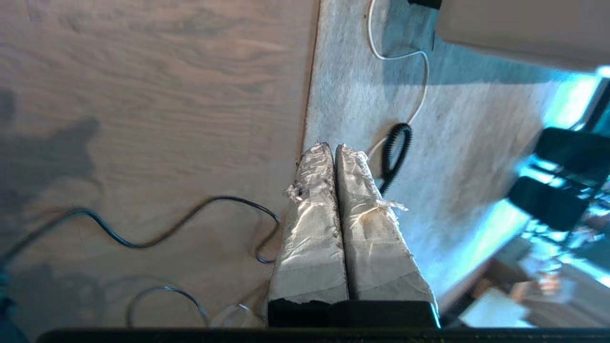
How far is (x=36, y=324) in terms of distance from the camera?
542mm

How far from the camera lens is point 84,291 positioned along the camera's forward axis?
1.868 ft

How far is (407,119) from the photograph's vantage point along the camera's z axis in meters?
0.943

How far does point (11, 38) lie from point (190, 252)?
1.560 ft

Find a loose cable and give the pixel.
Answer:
(157, 241)

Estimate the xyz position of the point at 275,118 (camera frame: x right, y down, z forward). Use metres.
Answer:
(-0.069, -0.112, 0.658)

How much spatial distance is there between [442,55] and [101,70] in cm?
86.5

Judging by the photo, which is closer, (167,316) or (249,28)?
(249,28)

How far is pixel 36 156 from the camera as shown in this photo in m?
0.429

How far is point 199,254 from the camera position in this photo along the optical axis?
700mm

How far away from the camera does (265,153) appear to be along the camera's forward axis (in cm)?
68.3

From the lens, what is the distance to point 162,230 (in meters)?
0.613

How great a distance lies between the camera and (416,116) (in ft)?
3.163

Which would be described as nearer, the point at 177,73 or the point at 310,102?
the point at 177,73

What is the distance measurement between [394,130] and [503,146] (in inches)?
39.55

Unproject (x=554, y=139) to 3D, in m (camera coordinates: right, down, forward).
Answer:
(1.564, -0.197, 1.909)

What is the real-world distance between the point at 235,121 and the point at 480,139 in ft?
3.935
